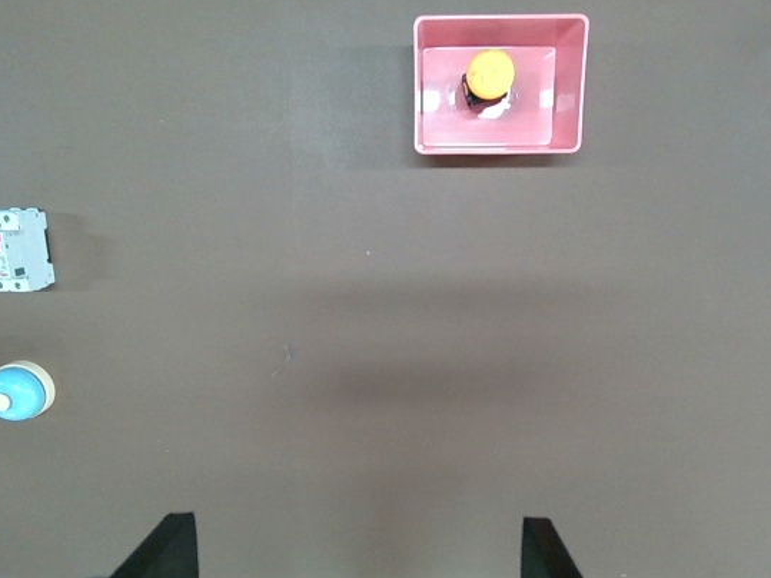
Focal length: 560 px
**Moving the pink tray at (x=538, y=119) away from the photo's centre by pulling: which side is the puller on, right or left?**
right

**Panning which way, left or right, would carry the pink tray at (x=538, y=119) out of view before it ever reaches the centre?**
left

